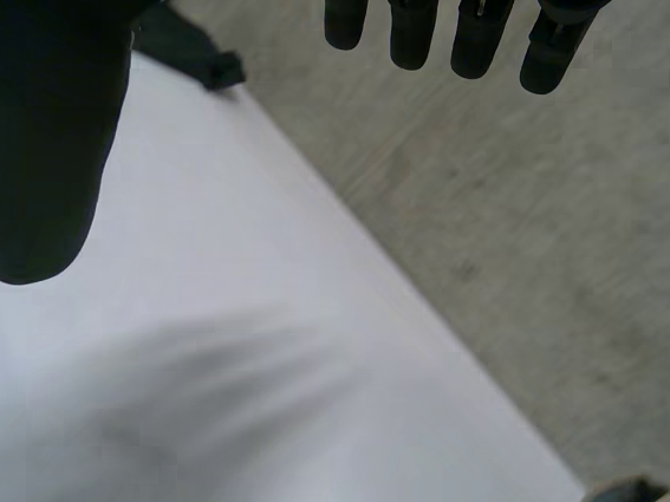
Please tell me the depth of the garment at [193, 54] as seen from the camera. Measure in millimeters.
626
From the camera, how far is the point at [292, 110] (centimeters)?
77.5
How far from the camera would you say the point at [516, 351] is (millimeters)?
614
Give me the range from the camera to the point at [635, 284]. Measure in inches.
21.8
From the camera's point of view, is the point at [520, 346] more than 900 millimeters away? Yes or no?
no
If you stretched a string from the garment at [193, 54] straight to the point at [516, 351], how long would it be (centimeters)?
58.9
